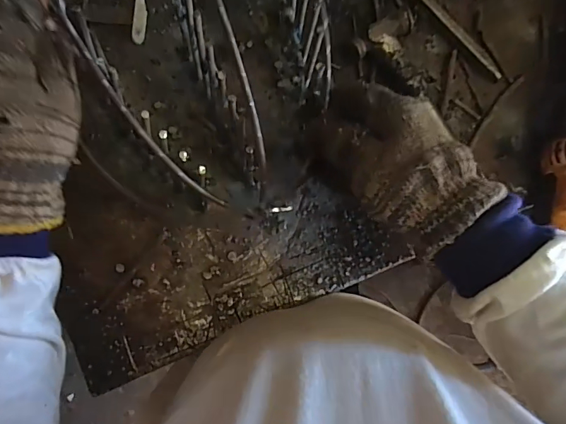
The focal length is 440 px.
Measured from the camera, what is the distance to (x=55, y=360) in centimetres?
29.4

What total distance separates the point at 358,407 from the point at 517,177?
30.2cm

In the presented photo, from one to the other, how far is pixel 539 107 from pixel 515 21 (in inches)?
3.52

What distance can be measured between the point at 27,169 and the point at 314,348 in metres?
0.215

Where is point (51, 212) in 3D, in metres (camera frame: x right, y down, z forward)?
(-0.153, 0.001, 0.271)

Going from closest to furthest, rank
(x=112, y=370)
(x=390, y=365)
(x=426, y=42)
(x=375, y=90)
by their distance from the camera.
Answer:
1. (x=390, y=365)
2. (x=375, y=90)
3. (x=112, y=370)
4. (x=426, y=42)

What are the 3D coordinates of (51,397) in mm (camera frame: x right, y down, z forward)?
(-160, 128, 281)

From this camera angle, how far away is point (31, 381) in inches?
10.30

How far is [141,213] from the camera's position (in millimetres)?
383

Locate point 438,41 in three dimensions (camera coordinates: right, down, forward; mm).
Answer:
(147, -164, 448)

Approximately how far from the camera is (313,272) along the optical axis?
39.9 cm

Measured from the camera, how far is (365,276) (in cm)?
40.5

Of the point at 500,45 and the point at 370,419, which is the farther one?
the point at 500,45

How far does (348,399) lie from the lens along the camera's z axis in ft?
0.805

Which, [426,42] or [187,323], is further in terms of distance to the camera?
[426,42]

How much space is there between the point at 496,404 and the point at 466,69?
312mm

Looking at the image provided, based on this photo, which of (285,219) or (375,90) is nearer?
(375,90)

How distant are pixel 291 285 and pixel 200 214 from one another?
0.341 feet

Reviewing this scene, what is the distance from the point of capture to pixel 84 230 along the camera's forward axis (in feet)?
1.215

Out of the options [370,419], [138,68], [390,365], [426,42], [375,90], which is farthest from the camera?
[426,42]

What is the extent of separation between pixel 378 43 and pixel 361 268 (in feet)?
0.673

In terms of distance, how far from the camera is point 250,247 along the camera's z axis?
39.6cm

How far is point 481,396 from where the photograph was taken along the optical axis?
0.864 feet
